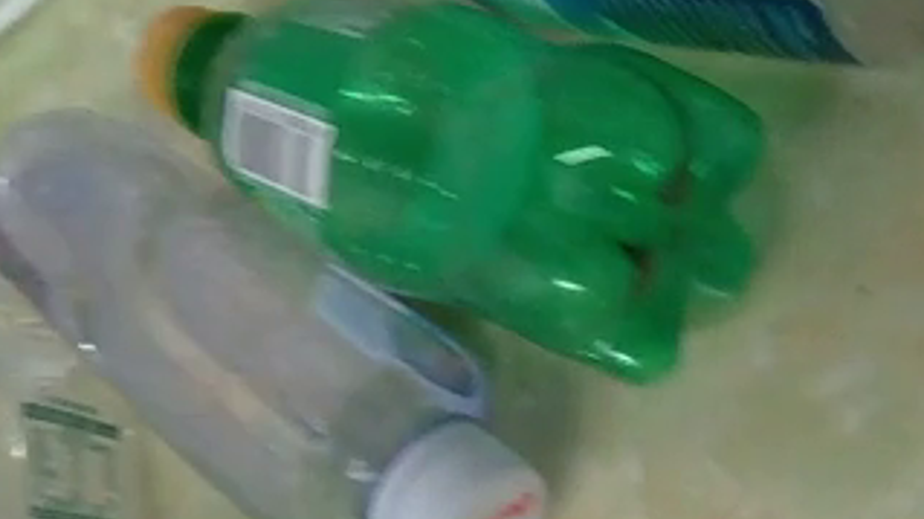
Which way would a fan aimed from the pile green bottle near (482,169) at the white-cap bottle near (262,363) push the air, left or right as seen by the camera?
Answer:
Left.
Is the pile green bottle near (482,169)'s pixel column index in the image lower than the white-cap bottle near (262,363)'s?
Answer:
No.
If this image were a map with north pointing up, which of the pile green bottle near (482,169) or the white-cap bottle near (262,363) would lie further north?
Answer:
The pile green bottle.
